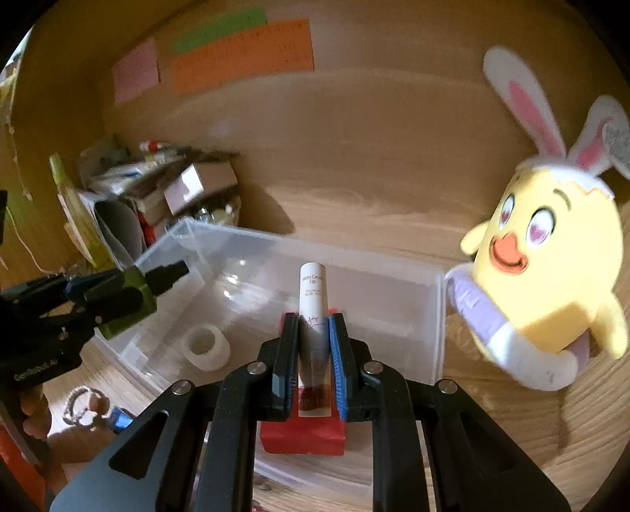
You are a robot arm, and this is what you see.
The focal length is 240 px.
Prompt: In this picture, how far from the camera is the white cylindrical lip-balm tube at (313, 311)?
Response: 11.8 centimeters

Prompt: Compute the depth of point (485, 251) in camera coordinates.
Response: 16.5 centimeters

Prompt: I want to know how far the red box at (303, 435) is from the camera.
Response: 12.4 centimeters

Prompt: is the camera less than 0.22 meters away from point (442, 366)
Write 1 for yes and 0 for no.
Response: 1

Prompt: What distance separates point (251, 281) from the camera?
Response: 26.1 centimeters

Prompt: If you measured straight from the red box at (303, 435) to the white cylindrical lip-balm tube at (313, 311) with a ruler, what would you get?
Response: 8.6 centimeters

